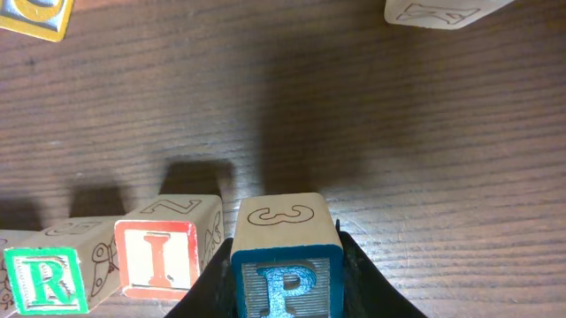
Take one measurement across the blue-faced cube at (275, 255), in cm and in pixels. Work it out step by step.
Physical size ≈ 2.8 cm
Edge pixels: (231, 255), (342, 255)
Size in pixels = 342 − 231 = 111 px
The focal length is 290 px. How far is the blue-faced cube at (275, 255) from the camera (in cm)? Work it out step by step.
Distance from the camera = focal length × physical size / size in pixels = 290 × 2.8 / 111 = 7.3 cm
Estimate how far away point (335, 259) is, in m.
0.073
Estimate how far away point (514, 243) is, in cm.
11.7
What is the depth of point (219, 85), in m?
0.118
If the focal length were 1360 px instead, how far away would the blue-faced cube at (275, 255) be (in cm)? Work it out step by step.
Distance from the camera = focal length × physical size / size in pixels = 1360 × 2.8 / 111 = 34.3 cm
